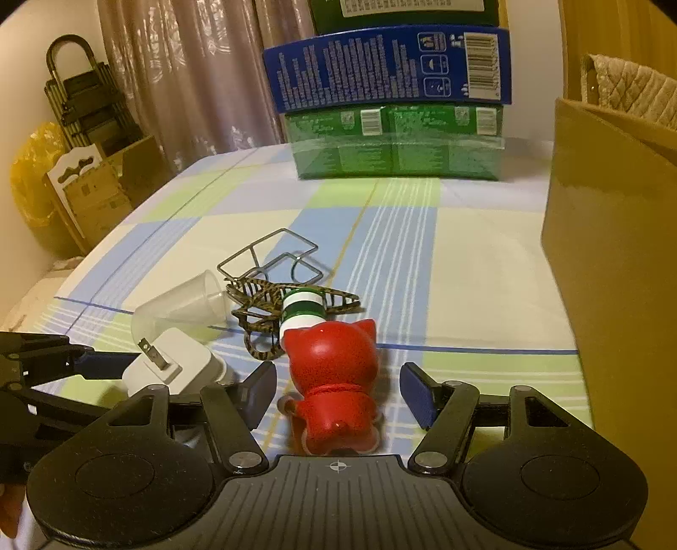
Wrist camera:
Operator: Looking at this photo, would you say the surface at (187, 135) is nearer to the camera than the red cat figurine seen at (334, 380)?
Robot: no
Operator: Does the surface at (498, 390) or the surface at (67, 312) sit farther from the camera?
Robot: The surface at (67, 312).
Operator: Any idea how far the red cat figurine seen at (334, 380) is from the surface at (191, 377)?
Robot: About 7.5 centimeters, straight-line.
